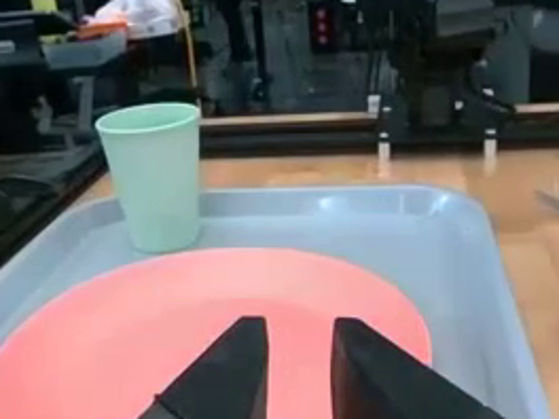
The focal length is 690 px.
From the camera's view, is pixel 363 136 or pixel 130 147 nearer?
pixel 130 147

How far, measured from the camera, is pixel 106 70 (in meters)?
2.153

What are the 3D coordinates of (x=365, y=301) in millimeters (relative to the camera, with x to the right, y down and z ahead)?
(54, 59, 438)

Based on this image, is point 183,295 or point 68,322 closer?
point 68,322

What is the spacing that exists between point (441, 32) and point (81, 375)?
1.541ft

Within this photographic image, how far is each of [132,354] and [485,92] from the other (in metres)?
0.507

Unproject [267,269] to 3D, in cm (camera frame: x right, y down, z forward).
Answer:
(-0.9, 4.3, 48.8)

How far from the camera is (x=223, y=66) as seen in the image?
3.442 m

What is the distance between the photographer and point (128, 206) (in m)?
0.551

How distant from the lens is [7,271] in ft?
1.642

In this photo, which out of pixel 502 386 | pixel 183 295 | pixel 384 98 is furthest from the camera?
pixel 384 98

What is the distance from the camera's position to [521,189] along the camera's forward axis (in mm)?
638

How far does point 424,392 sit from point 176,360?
1.135 feet

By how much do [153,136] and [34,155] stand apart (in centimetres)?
315.4

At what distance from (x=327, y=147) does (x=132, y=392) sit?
455 mm

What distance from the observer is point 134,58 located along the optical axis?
7.772 feet

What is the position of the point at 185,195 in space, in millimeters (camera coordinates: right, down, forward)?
(-76, -11, 548)

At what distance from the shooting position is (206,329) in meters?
0.440

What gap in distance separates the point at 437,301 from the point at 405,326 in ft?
0.218

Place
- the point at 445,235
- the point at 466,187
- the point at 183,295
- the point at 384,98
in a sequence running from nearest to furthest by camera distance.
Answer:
the point at 183,295 < the point at 445,235 < the point at 466,187 < the point at 384,98

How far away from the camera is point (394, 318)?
16.19 inches

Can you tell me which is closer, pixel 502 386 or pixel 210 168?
pixel 502 386

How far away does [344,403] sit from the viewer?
9.2 cm
